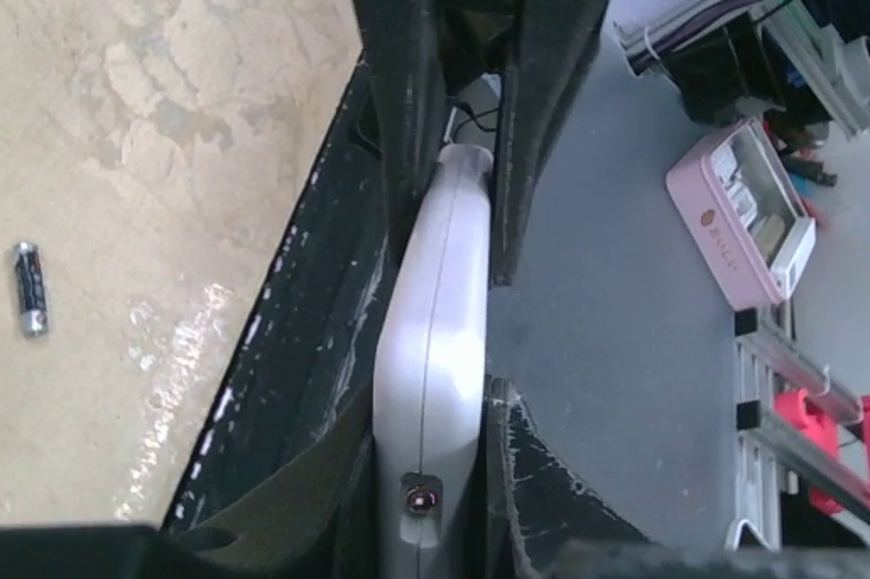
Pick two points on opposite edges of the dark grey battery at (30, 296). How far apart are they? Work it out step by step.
True size ≈ 4.5 cm
Endpoints: (24, 241), (36, 337)
Apparent size = sqrt((36 - 24)^2 + (337 - 241)^2) = 97 px
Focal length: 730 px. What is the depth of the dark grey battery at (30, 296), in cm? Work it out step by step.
Distance = focal length * true size / apparent size = 730 * 4.5 / 97 = 33.9 cm
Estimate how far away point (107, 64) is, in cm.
39.5
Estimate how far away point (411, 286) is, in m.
0.122
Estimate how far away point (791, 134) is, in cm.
148.3
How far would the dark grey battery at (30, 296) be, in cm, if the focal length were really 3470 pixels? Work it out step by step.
Distance = focal length * true size / apparent size = 3470 * 4.5 / 97 = 161.0 cm
